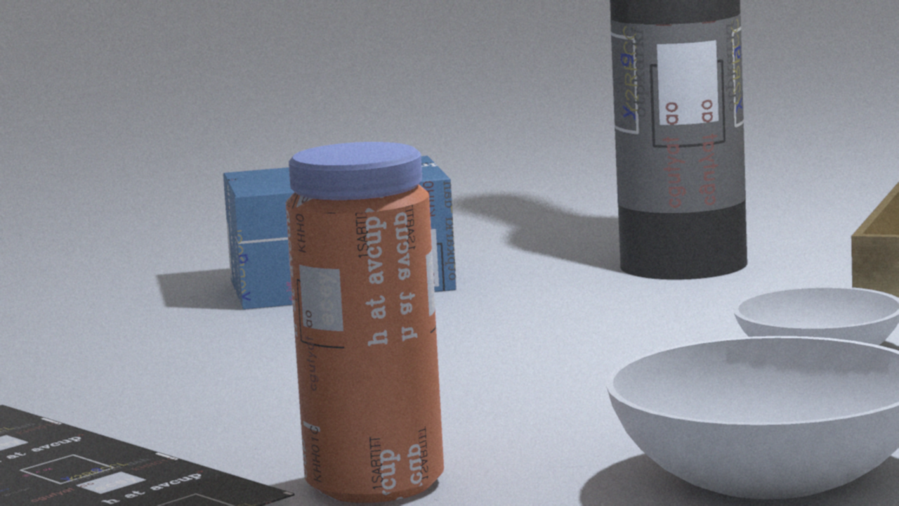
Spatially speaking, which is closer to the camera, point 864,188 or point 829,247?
point 829,247

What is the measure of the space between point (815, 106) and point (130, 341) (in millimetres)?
799

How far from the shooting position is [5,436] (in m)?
1.21

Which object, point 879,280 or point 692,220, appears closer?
point 879,280

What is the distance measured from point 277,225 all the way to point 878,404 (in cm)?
44.5

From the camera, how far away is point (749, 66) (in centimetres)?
226.2

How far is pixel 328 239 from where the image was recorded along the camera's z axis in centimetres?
108.5

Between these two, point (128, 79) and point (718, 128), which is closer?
point (718, 128)

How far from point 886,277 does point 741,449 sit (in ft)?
1.15

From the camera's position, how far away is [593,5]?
2.73m

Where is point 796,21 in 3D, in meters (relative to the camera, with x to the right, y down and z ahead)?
(0.344, -0.229, 2.527)

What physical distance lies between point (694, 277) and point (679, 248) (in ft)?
0.06

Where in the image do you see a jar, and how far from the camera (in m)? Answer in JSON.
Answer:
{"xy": [364, 321], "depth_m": 1.091}

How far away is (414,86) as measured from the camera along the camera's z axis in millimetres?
2250

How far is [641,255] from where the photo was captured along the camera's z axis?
58.92 inches

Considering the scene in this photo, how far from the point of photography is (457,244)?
1.61 meters

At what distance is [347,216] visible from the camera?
108.1 cm

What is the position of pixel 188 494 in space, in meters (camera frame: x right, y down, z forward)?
(-0.114, 0.105, 1.110)
